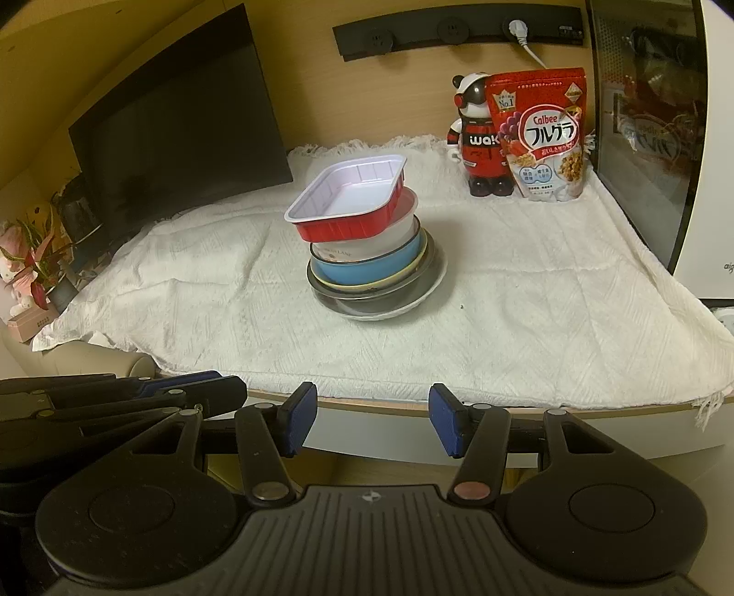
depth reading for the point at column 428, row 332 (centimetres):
42.2
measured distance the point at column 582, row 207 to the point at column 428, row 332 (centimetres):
38.9
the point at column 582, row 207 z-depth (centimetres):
52.4
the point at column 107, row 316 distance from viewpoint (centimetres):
64.4
